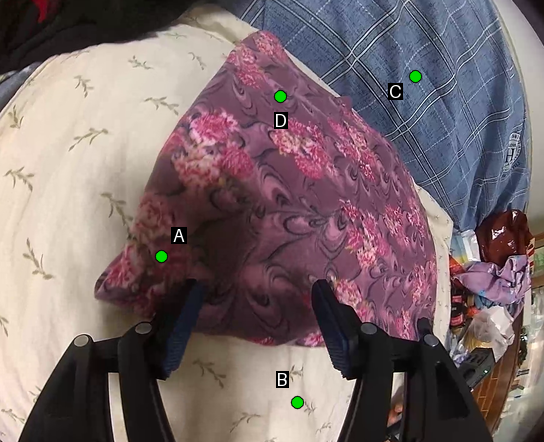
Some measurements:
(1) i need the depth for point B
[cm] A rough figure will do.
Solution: Point B has a depth from the camera of 12 centimeters.
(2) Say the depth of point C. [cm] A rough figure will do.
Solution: The camera is separated from point C by 24 centimeters.
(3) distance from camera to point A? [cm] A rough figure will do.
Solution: The distance between the camera and point A comes out to 9 centimeters.
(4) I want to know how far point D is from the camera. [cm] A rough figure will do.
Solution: The distance between the lens and point D is 17 centimeters.
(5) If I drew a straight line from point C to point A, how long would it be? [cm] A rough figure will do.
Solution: The straight-line distance between point C and point A is 39 centimeters.
